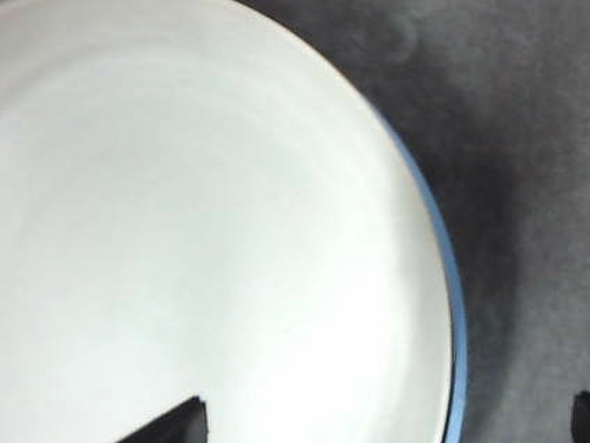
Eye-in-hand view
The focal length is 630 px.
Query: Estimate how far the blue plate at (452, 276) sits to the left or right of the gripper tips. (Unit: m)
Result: right 0.016 m
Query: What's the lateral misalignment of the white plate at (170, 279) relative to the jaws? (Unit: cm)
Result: left 7.7 cm
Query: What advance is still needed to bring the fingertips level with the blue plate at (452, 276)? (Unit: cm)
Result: about 5.0 cm
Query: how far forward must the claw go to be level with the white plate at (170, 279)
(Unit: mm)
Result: about 97 mm
